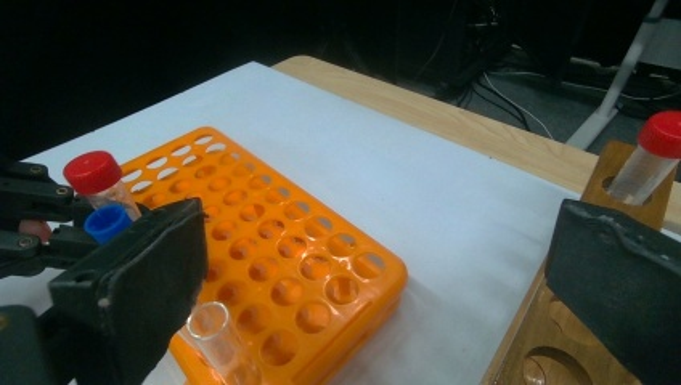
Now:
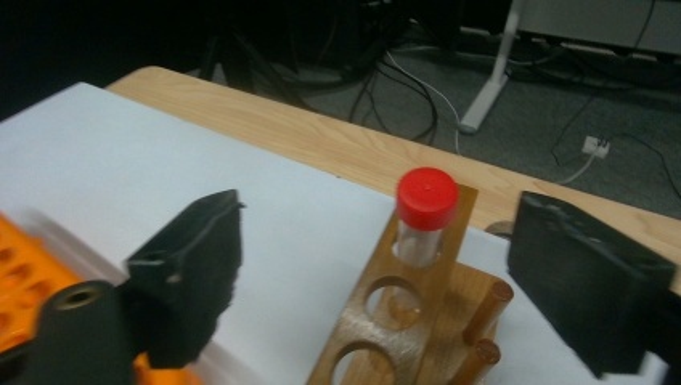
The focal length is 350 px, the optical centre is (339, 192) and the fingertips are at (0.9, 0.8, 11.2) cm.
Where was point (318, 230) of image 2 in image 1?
[478, 196]
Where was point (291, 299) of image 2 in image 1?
[461, 247]
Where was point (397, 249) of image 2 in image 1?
[612, 186]
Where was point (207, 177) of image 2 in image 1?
[372, 143]
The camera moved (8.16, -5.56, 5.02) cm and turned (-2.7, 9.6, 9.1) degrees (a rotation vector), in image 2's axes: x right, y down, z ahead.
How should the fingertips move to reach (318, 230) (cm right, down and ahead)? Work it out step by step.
Same point in image 1: (478, 196)
Lens distortion: small
With the camera's turn undone = (478, 196) rotated by (2.7, -9.6, -9.1) degrees = (412, 163)
Shift in x = 412 - 318 = 94 px
Pixels from centre = 412 - 339 = 73 px
Depth = (focal length * move right - pixels from centre * move ahead) / shift = (350 * 8.16 - 73 * 5.02) / 94 = (2856 - 366.46) / 94 = 2489.54 / 94 = 26.5 cm
Right of the camera = (x - centre x) * depth / focal length = (318 - 339) * 26.5 / 350 = -1.6 cm
Down from the camera = (y - centre y) * depth / focal length = (230 - 192) * 26.5 / 350 = 2.9 cm
From the fingertips = (right, down, depth) - fingertips = (-1.6, 2.9, 26.5) - (0.9, 0.8, 11.2) = (-2.5, 2.1, 15.3) cm
If I closed now, would that point be between the fingertips? no
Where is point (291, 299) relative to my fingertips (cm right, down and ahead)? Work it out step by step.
Same point in image 1: (461, 247)
Lens distortion: small
With the camera's turn undone = (461, 247) rotated by (2.7, -9.6, -9.1) degrees = (404, 214)
Shift in x = 404 - 291 = 113 px
Pixels from centre = 404 - 339 = 65 px
Depth = (focal length * move right - pixels from centre * move ahead) / shift = (350 * 8.16 - 65 * 5.02) / 113 = (2856 - 326.3) / 113 = 2529.7 / 113 = 22.4 cm
Right of the camera = (x - centre x) * depth / focal length = (291 - 339) * 22.4 / 350 = -3.1 cm
Down from the camera = (y - centre y) * depth / focal length = (299 - 192) * 22.4 / 350 = 6.8 cm
From the fingertips = (right, down, depth) - fingertips = (-3.1, 6.8, 22.4) - (0.9, 0.8, 11.2) = (-4.0, 6.0, 11.2) cm
If I closed now, would that point be between the fingertips? no
